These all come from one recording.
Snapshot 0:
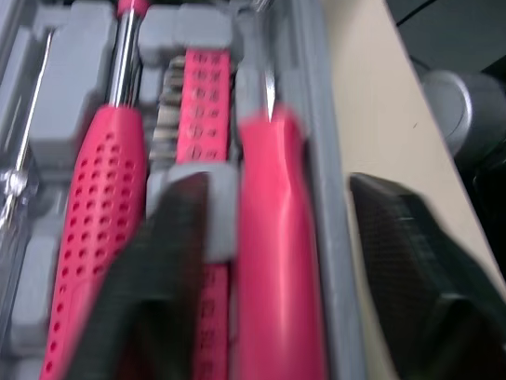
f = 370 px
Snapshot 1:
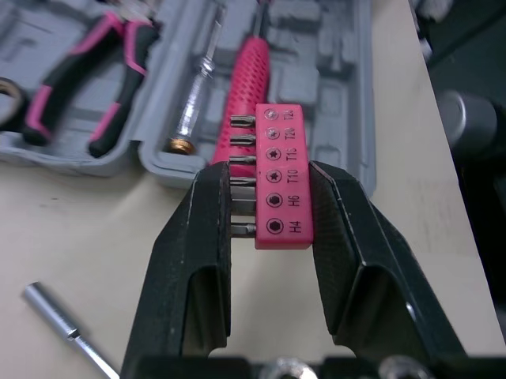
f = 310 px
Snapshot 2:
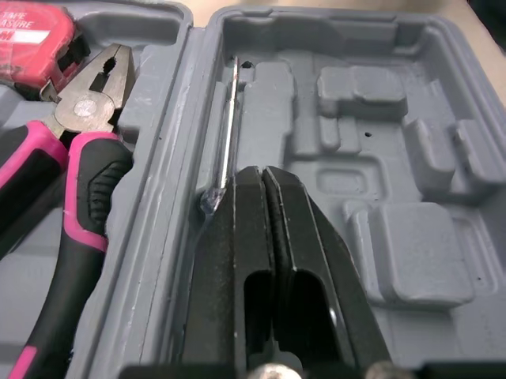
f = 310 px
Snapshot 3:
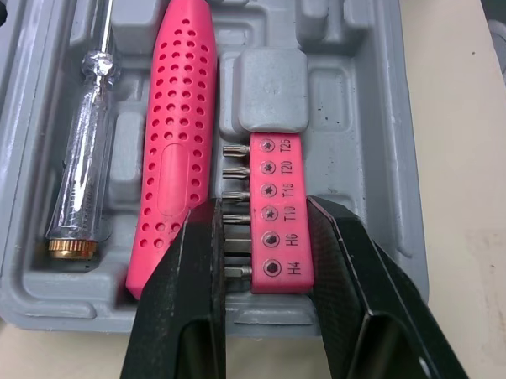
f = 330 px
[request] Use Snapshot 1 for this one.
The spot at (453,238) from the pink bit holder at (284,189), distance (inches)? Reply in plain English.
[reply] Close to 4.6 inches.
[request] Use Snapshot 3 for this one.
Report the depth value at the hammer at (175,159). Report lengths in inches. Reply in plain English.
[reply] The depth is 3.9 inches.
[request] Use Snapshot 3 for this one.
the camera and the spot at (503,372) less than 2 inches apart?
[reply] no
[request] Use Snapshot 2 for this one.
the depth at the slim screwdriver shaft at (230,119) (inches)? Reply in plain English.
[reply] I'd say 4.8 inches.
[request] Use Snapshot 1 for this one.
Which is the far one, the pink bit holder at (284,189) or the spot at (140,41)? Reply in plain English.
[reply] That would be the spot at (140,41).
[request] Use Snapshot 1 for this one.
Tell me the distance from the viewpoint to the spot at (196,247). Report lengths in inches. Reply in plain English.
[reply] About 2.4 inches.
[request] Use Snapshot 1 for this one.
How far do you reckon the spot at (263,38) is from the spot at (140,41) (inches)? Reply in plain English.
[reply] My estimate is 3.2 inches.
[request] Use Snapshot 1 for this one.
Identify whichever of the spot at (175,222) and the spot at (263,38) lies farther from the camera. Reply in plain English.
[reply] Farther: the spot at (263,38)
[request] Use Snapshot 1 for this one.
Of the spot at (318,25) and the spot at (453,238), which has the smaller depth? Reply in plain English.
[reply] That's the spot at (453,238).
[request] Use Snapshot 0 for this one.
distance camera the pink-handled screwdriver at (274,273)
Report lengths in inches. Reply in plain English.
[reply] Roughly 3.6 inches.
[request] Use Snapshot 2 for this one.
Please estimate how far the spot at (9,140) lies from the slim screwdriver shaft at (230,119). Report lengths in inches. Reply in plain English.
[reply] Close to 3.1 inches.
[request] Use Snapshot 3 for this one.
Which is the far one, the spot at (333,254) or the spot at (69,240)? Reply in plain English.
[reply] Probably the spot at (69,240).
